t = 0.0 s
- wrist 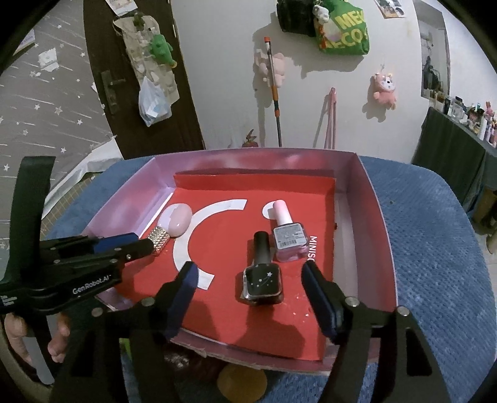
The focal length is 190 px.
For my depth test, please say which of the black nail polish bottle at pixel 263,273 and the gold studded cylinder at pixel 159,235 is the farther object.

the gold studded cylinder

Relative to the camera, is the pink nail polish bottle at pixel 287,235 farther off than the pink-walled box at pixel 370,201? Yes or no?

yes

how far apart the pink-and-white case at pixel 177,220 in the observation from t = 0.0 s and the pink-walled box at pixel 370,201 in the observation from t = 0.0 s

approx. 222 mm

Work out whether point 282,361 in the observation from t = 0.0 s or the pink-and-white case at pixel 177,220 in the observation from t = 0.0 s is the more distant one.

the pink-and-white case at pixel 177,220 in the observation from t = 0.0 s

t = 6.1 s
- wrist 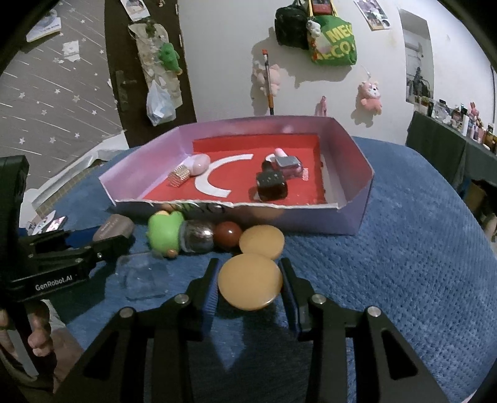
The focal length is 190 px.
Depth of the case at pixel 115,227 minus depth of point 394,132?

approx. -914 mm

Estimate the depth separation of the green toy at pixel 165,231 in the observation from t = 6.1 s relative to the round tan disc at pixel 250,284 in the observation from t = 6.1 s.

approx. 62 mm

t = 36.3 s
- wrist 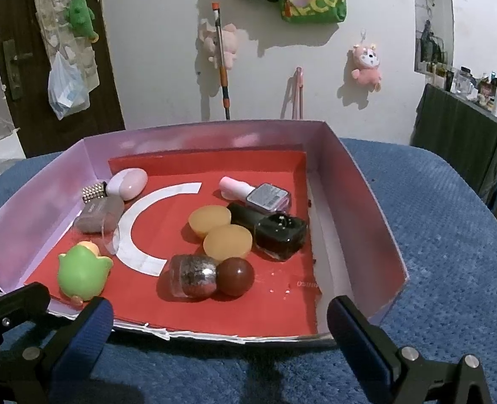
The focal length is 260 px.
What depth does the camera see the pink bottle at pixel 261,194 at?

approx. 241 mm

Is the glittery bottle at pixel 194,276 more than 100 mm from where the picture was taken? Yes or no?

yes

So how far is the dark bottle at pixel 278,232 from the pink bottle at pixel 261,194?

approx. 55 mm

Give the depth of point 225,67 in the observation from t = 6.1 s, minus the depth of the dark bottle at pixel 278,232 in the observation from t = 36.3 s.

944 mm

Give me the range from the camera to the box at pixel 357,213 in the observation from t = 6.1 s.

approx. 147 mm

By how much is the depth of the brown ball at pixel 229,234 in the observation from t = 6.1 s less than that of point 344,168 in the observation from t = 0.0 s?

55 mm

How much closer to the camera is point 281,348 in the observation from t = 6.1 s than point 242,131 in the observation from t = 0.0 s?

1323 mm

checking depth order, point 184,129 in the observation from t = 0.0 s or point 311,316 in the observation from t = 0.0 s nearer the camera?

point 311,316 in the observation from t = 0.0 s

